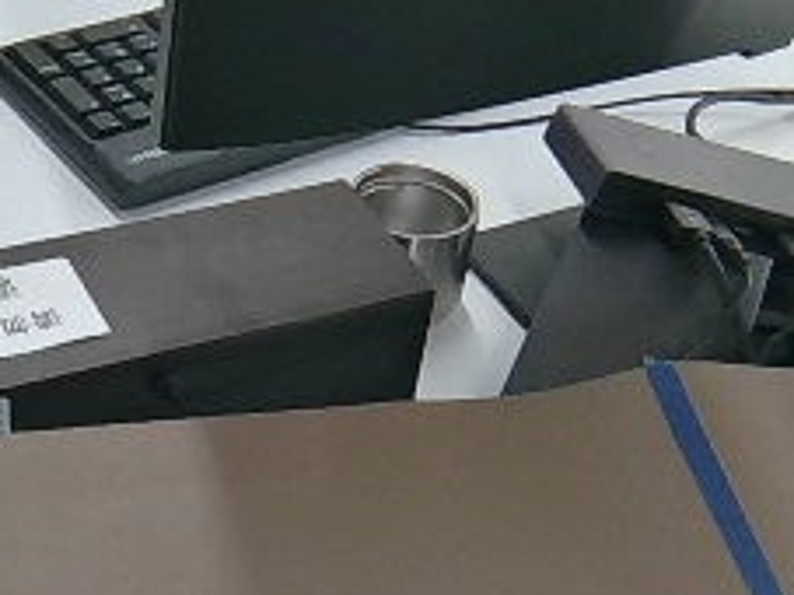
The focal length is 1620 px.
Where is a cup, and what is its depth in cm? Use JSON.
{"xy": [421, 204], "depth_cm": 71.0}
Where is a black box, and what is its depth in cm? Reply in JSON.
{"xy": [274, 302], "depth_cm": 61.5}
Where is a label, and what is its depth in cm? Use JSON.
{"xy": [12, 309], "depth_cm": 60.3}
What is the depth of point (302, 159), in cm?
80.0
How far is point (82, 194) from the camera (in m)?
0.776
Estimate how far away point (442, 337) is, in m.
0.708
